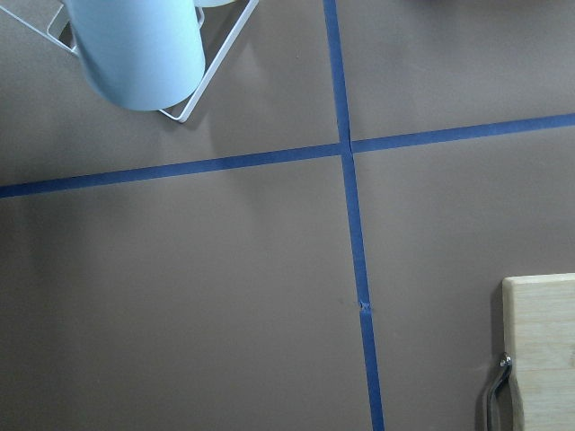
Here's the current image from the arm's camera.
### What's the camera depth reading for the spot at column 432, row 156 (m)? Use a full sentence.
In camera coordinates, the spot at column 432, row 156 has a depth of 0.34m.

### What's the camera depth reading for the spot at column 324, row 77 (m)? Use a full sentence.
In camera coordinates, the spot at column 324, row 77 has a depth of 0.34m.

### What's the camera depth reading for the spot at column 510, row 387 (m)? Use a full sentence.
In camera coordinates, the spot at column 510, row 387 has a depth of 0.35m.

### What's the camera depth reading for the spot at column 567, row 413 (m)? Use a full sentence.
In camera coordinates, the spot at column 567, row 413 has a depth of 0.33m.

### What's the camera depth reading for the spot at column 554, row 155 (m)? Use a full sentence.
In camera coordinates, the spot at column 554, row 155 has a depth of 0.34m.

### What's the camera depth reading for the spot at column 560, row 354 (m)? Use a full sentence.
In camera coordinates, the spot at column 560, row 354 has a depth of 0.33m.

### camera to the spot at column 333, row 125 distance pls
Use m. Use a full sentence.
Relative to the camera, the spot at column 333, row 125 sits at a depth of 0.35m.

